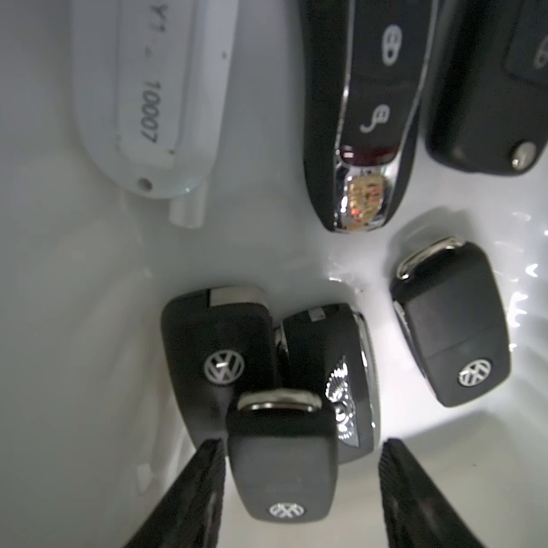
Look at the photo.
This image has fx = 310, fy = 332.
For the fingers to point straight at the white fob at <156, 95>, how much horizontal and vertical travel is needed? A rough figure will do. Answer in a sentence.
Answer: Move 3 cm left and 9 cm up.
What left-right and up-down translation of the end effector aligns it with the black flip fob at <503, 85>, leaving depth alone? A rough figure will do. Answer in a sentence.
Answer: Move the gripper 5 cm right and 9 cm up.
To aim at the VW fob at <218, 350>, must I shift up or down in what my camera sees? Answer in a sentence.
Answer: It has to go up to point at the VW fob at <218, 350>.
Which way should you move, and how far in each direction, so you point directly at the crest fob at <365, 118>? A rough figure will do. Answer in a sentence.
Answer: Adjust 1 cm right and 9 cm up.
To grab the winged-badge fob at <341, 374>, do I steer left or right? Tell me briefly.
Answer: Right, judging by the image.
Which way must you shift to be aligned with the VW fob at <218, 350>: left or right? Tell me briefly.
Answer: Easy: left.
